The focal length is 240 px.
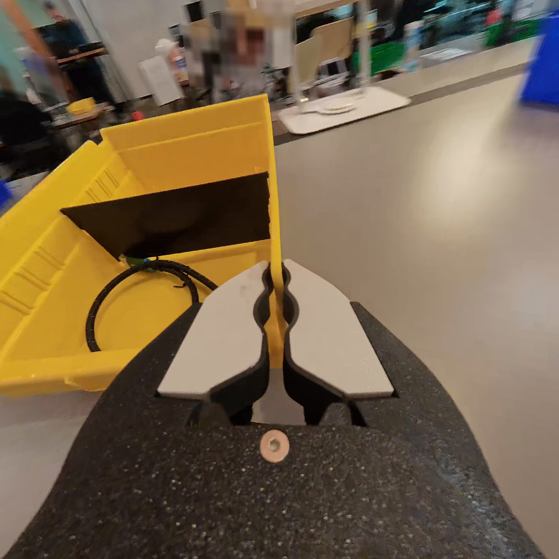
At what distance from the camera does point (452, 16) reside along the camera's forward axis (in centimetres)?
382.5

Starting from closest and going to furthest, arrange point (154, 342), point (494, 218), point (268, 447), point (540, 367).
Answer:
point (268, 447)
point (154, 342)
point (540, 367)
point (494, 218)

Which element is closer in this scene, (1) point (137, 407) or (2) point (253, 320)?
(1) point (137, 407)

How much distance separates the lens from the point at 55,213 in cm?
20.9

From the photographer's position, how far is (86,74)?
13.730ft

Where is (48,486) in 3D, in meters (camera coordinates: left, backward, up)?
(0.151, -0.154, -0.135)

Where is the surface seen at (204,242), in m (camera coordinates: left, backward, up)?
(0.079, -0.253, 0.039)

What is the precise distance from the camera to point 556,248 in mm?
210

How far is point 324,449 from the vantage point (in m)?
0.049

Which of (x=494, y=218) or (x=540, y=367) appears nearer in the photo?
(x=540, y=367)

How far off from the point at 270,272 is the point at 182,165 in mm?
280

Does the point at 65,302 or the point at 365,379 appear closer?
the point at 365,379

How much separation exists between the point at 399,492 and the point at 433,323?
17.1 cm

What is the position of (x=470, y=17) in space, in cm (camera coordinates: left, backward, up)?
(-296.1, -385.4, 408.1)

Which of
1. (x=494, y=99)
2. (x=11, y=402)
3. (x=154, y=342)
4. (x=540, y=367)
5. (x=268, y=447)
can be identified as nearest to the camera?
(x=268, y=447)

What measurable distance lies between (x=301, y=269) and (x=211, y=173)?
277mm

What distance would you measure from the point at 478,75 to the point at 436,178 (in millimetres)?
398

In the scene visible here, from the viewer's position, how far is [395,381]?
67mm

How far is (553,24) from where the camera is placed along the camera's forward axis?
0.329m

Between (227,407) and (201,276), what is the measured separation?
16.4 centimetres

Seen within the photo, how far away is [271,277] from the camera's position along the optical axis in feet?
0.395

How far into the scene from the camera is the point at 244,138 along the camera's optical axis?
298mm

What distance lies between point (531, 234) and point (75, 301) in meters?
0.413
